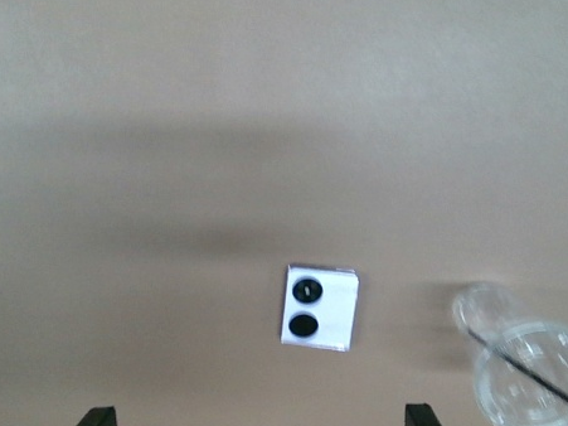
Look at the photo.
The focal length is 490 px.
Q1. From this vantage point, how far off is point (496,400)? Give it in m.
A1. 0.38 meters.

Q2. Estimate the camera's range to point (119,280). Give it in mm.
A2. 533 millimeters.

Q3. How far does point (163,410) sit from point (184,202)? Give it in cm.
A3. 25 centimeters.

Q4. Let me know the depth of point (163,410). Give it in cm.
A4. 57 centimeters.

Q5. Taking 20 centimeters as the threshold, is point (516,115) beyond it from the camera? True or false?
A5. True.

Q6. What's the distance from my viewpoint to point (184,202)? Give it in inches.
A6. 20 inches.

